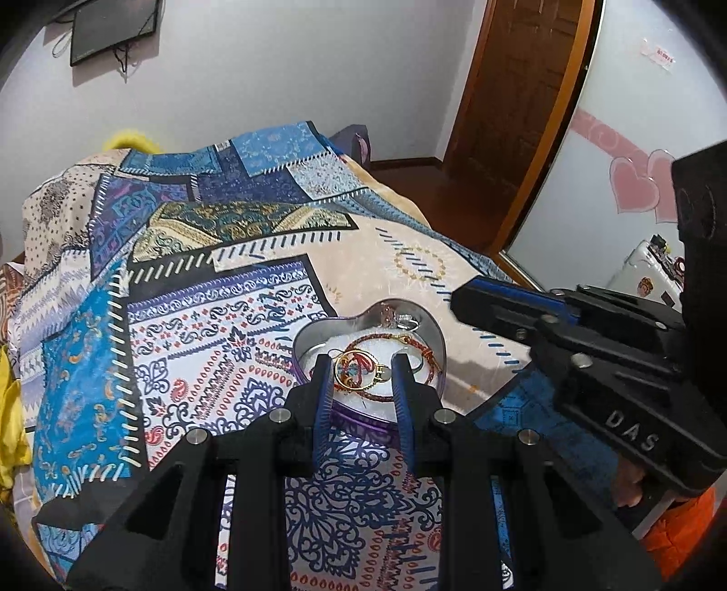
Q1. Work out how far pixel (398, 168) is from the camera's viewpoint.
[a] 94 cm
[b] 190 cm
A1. b

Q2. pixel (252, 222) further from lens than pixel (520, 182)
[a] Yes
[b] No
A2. b

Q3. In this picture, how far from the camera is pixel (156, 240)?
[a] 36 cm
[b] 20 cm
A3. b

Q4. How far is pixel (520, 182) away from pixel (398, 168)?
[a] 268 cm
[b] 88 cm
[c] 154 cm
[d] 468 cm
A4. b

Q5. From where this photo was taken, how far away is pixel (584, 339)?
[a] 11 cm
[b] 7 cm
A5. b

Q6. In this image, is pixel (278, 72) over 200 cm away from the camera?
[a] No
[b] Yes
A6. a

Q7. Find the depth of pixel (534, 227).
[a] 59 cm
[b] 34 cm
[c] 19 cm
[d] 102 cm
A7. d

